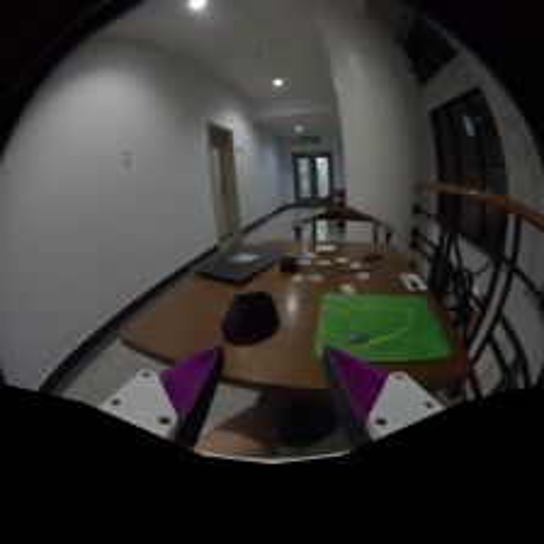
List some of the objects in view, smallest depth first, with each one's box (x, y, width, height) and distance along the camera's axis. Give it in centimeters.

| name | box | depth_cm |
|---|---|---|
| small white object | [100, 369, 80, 71] | 6.7 |
| small white object | [367, 372, 77, 68] | 6.8 |
| black cap | [221, 291, 58, 54] | 36.1 |
| green mat | [313, 294, 139, 68] | 36.3 |
| small white object | [401, 274, 26, 17] | 48.6 |
| small black box | [279, 257, 20, 15] | 61.7 |
| black laptop | [192, 245, 97, 39] | 67.5 |
| wooden chair | [294, 206, 99, 37] | 140.9 |

